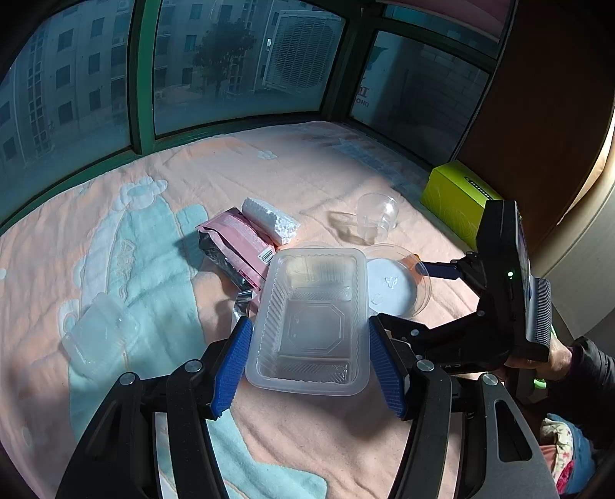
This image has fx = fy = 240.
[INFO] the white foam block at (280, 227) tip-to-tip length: 6.9 centimeters
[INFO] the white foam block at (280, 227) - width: 2.7 centimeters
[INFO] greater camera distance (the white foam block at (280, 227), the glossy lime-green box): the glossy lime-green box
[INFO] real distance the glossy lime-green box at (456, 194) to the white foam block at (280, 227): 34.8 centimeters
